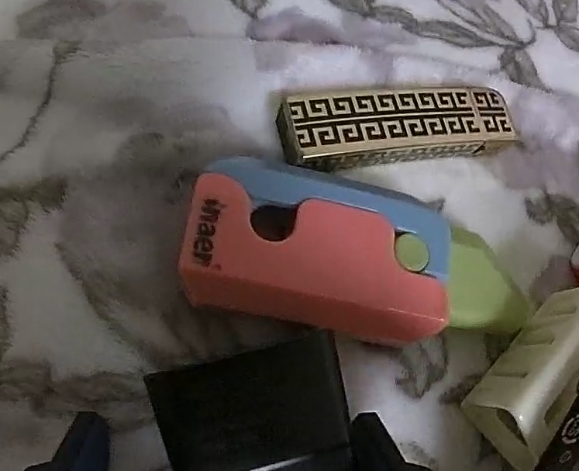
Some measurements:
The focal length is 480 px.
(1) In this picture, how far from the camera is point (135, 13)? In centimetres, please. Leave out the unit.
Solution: 15.7
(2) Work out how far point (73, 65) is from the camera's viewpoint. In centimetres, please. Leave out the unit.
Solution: 13.8
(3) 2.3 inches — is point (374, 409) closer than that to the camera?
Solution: nope
